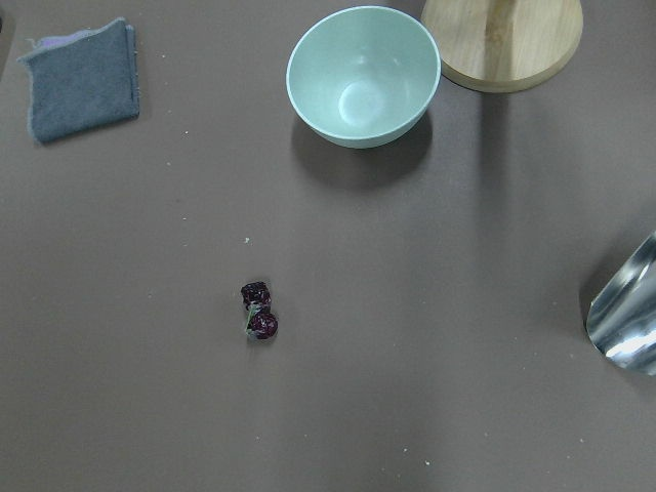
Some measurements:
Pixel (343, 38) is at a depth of 444 mm.
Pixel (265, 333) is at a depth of 408 mm.
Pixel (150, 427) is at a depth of 417 mm.
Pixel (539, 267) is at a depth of 396 mm.
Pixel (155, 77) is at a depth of 516 mm.
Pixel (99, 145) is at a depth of 505 mm.
